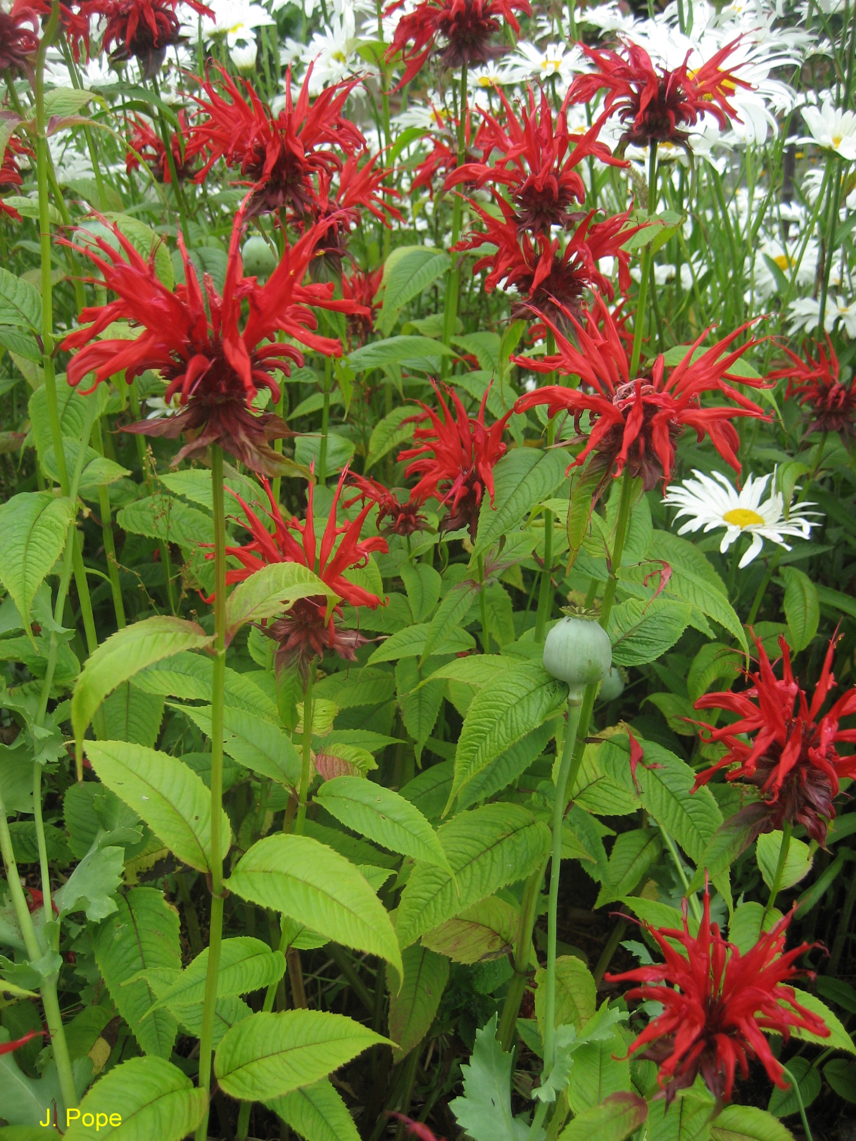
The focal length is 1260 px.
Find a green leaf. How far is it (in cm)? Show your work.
Position in the image: (315, 893)
Edges: (247, 852), (397, 944)
Span in the image = sqrt((397 - 247)^2 + (944 - 852)^2) = 176 px
Actual span: about 5.2 cm
Distance = focal length * actual span / span in the image = 1260 * 5.2 / 176 = 37.2 cm
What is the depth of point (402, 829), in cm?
41.8
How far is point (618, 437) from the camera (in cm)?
43.7
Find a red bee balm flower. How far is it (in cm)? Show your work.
Position in the image: (207, 342)
Edges: (81, 319), (339, 354)
Span in the image = sqrt((339 - 81)^2 + (354 - 319)^2) = 260 px
Actual span: about 7.5 cm
Distance = focal length * actual span / span in the image = 1260 * 7.5 / 260 = 36.3 cm
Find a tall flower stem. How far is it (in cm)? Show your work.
Position in the image: (553, 879)
Edges: (544, 1074), (571, 697)
Span in the image = sqrt((571 - 544)^2 + (1074 - 697)^2) = 378 px
Actual span: about 12.6 cm
Distance = focal length * actual span / span in the image = 1260 * 12.6 / 378 = 42.0 cm
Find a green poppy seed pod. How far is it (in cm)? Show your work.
Position in the image: (578, 654)
Edges: (575, 615), (580, 701)
Span in the image = sqrt((580 - 575)^2 + (701 - 615)^2) = 86 px
Actual span: about 2.8 cm
Distance = focal length * actual span / span in the image = 1260 * 2.8 / 86 = 41.0 cm
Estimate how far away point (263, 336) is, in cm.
38.5
